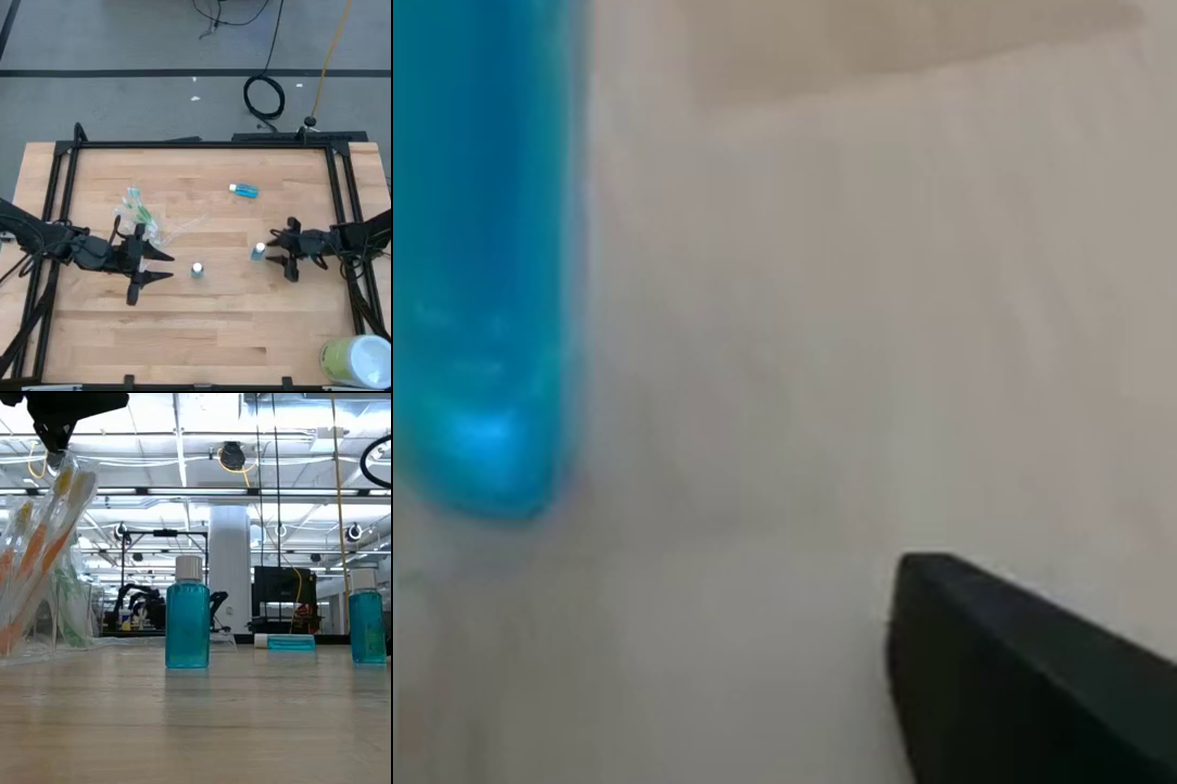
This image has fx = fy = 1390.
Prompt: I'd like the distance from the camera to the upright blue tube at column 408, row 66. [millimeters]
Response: 77 mm.

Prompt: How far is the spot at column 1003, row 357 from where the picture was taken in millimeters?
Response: 130 mm.

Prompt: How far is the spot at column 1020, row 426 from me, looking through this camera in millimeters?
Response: 126 mm.

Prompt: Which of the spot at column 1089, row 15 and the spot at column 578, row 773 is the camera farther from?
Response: The spot at column 1089, row 15.

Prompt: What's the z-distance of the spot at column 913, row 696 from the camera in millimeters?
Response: 106 mm.

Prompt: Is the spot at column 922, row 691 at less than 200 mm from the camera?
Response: Yes.

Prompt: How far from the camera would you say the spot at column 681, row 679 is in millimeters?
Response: 112 mm.

